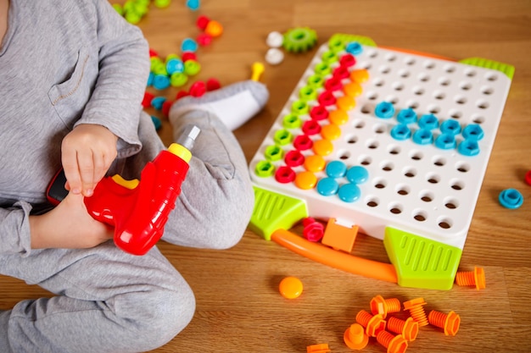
> Which of these is bigger in the real scene: the orange toy bolt seen at [445, 322] or the red toy drill seen at [144, 196]?
The red toy drill
> What depth would a depth sensor at the camera report for the green gear seen at [299, 39]?
41.6 inches
> Please tell me the depth of the red toy drill seen at [144, 196] as seen from the camera.
27.7 inches
